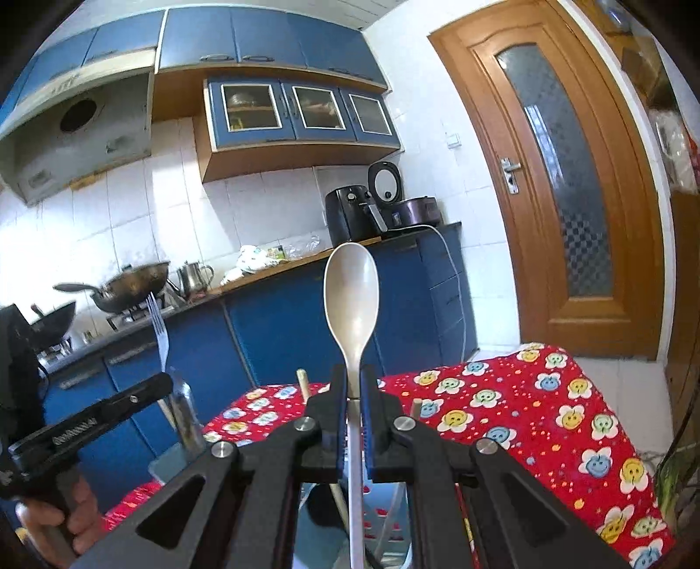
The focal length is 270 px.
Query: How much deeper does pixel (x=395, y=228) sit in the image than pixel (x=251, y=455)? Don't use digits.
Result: One hundred twenty-five centimetres
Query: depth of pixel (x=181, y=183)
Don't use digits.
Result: Ninety-seven centimetres
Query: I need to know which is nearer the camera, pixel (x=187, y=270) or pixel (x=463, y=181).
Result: Pixel (x=187, y=270)
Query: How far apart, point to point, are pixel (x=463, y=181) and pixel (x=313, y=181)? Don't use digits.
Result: Eighty-two centimetres
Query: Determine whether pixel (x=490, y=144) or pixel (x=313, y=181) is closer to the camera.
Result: Pixel (x=490, y=144)
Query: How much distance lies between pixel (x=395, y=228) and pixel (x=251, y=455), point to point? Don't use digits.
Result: One hundred thirty-five centimetres
